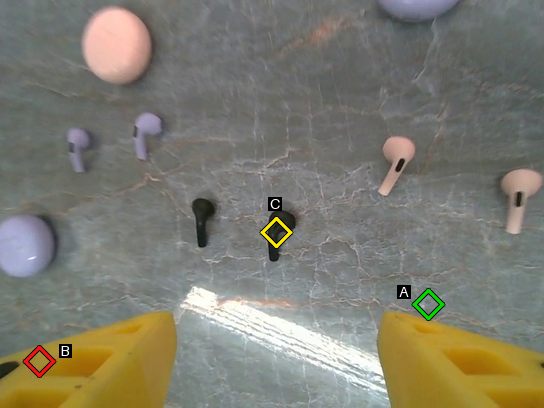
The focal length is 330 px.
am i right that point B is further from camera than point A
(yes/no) No.
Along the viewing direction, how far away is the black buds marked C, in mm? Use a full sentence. Measured from the camera, the black buds marked C is 199 mm away.
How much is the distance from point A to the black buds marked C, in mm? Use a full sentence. The actual distance between point A and the black buds marked C is close to 94 mm.
